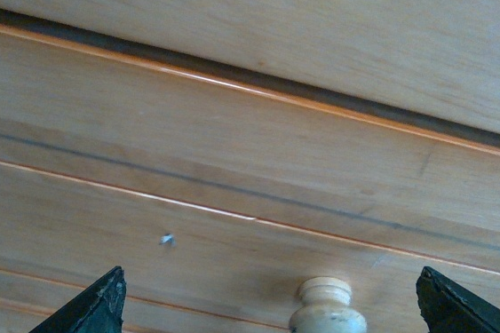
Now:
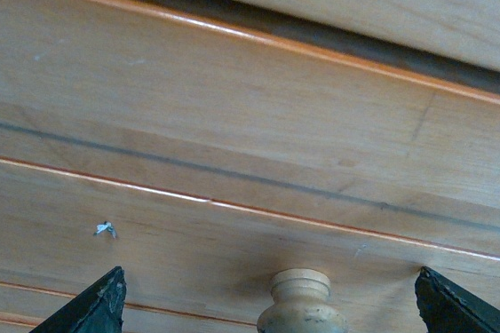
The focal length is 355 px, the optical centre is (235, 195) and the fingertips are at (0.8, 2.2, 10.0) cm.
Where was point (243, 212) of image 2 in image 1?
[282, 229]
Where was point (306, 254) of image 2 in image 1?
[331, 264]
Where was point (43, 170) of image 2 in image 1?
[126, 191]
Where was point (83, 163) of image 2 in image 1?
[158, 187]
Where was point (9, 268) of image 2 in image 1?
[77, 271]
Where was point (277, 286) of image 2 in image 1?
[305, 292]
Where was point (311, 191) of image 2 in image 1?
[338, 213]
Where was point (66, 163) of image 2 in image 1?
[144, 187]
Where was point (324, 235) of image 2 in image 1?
[347, 249]
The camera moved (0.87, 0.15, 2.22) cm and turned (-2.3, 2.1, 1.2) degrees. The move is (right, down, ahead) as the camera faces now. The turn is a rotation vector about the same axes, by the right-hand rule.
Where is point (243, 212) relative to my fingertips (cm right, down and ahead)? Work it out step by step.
Same point in image 1: (282, 229)
Lens distortion: small
With the camera's turn undone = (282, 229) rotated by (2.3, -2.1, -1.2) degrees = (269, 214)
Shift in x = 269 - 243 = 26 px
Pixels from centre = 269 - 235 = 34 px
Depth = (focal length * move right - pixels from centre * move ahead) / shift = (355 * 0.87 - 34 * 2.22) / 26 = (308.85 - 75.48) / 26 = 233.37 / 26 = 9.0 cm
Right of the camera = (x - centre x) * depth / focal length = (243 - 235) * 9.0 / 355 = 0.2 cm
Down from the camera = (y - centre y) * depth / focal length = (212 - 195) * 9.0 / 355 = 0.4 cm
From the fingertips = (right, down, depth) - fingertips = (0.2, 0.4, 9.0) - (0.8, 2.2, 10.0) = (-0.6, -1.8, -1.0) cm
Between the fingers? no
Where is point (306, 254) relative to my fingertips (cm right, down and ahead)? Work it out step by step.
Same point in image 1: (331, 264)
Lens distortion: small
With the camera's turn undone = (331, 264) rotated by (2.3, -2.1, -1.2) degrees = (318, 247)
Shift in x = 318 - 306 = 12 px
Pixels from centre = 318 - 235 = 83 px
Depth = (focal length * move right - pixels from centre * move ahead) / shift = (355 * 0.87 - 83 * 2.22) / 12 = (308.85 - 184.26) / 12 = 124.59 / 12 = 10.4 cm
Right of the camera = (x - centre x) * depth / focal length = (306 - 235) * 10.4 / 355 = 2.1 cm
Down from the camera = (y - centre y) * depth / focal length = (254 - 195) * 10.4 / 355 = 1.7 cm
From the fingertips = (right, down, depth) - fingertips = (2.1, 1.7, 10.4) - (0.8, 2.2, 10.0) = (1.3, -0.5, 0.4) cm
Between the fingers? maybe
